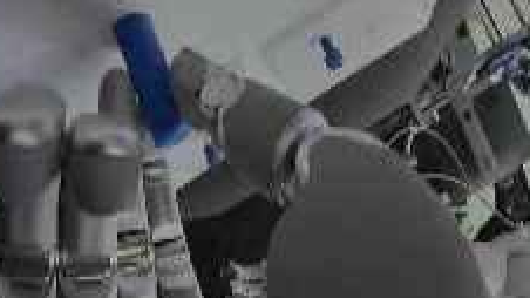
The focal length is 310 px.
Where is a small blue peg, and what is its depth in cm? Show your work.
Pixel: (148, 73)
Opposite edges: (129, 13), (172, 144)
Span in the image = √((172 − 129)² + (144 − 13)²) = 138 px
Real span ≈ 4.8 cm
Distance = focal length × real span / span in the image = 310 × 4.8 / 138 = 10.8 cm
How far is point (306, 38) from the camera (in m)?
0.203
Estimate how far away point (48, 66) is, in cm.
12.4
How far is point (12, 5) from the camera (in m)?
0.089
